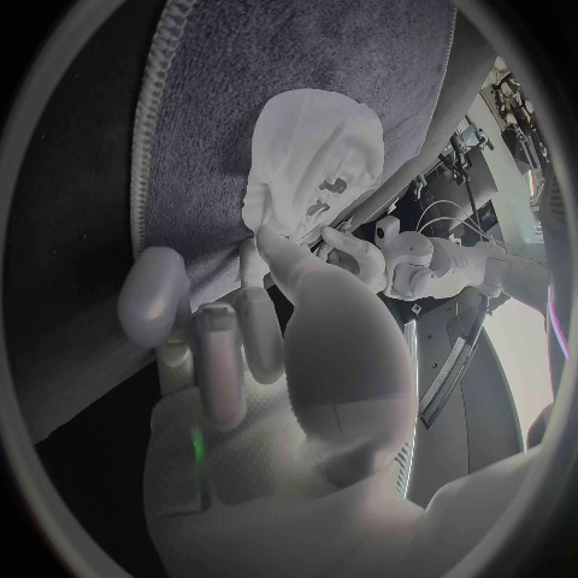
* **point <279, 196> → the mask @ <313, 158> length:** 1.2 inches
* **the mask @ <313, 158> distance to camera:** 3.5 inches
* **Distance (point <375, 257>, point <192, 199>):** 10.0 inches
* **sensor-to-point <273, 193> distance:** 3.7 inches
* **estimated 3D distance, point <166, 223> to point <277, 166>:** 2.4 inches
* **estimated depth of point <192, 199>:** 2.4 inches
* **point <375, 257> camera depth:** 9.2 inches
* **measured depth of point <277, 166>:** 3.1 inches
